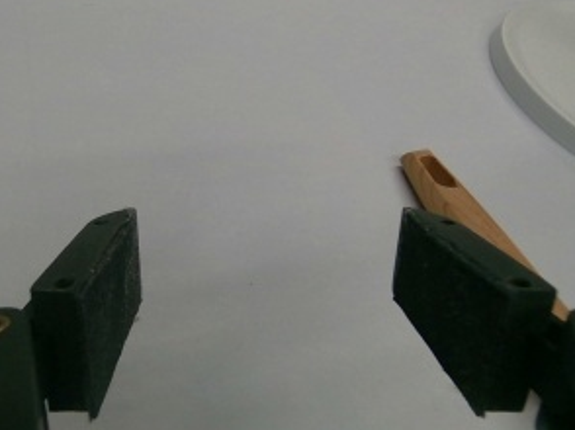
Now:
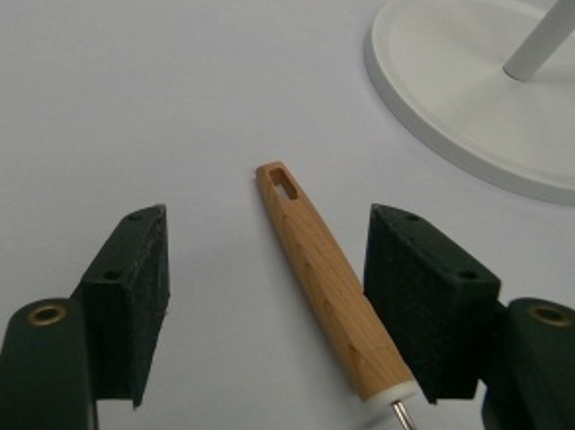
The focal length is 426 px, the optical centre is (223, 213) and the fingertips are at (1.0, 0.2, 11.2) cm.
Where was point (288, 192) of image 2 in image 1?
[439, 180]
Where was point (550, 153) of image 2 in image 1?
out of view
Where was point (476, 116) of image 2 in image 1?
out of view
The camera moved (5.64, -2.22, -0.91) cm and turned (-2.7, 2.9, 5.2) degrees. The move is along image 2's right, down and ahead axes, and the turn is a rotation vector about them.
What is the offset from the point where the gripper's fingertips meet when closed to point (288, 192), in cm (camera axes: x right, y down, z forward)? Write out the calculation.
Match in image 1: (439, 180)
Lens distortion: small
Corrected for the turn = (439, 180) rotated by (2.7, -2.9, -5.2) degrees = (409, 143)
Shift in x = 409 - 288 = 121 px
Pixels from centre = 409 - 223 = 186 px
Depth = (focal length · move right - pixels from centre · move ahead) / shift = (426 · 5.64 - 186 · (-0.91)) / 121 = (2402.64 - (-169.26)) / 121 = 2571.9 / 121 = 21.3 cm
Right of the camera = (x - centre x) · depth / focal length = (288 - 223) · 21.3 / 426 = 3.2 cm
Down from the camera = (y - centre y) · depth / focal length = (192 - 213) · 21.3 / 426 = -1.1 cm
From the fingertips = (right, down, depth) - fingertips = (3.2, -1.1, 21.3) - (1.0, 0.2, 11.2) = (2.2, -1.3, 10.1) cm
Between the fingers? no
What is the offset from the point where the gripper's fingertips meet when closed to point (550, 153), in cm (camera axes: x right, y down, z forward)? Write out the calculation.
Match in image 1: out of view, so can't triangulate
Depth by eye ≈ 24.8 cm
Right of the camera ≈ 19.3 cm
Down from the camera ≈ -3.5 cm
From the fingertips = (right, down, depth) - fingertips = (19.3, -3.5, 24.8) - (1.0, 0.2, 11.2) = (18.3, -3.7, 13.6) cm
Between the fingers? no
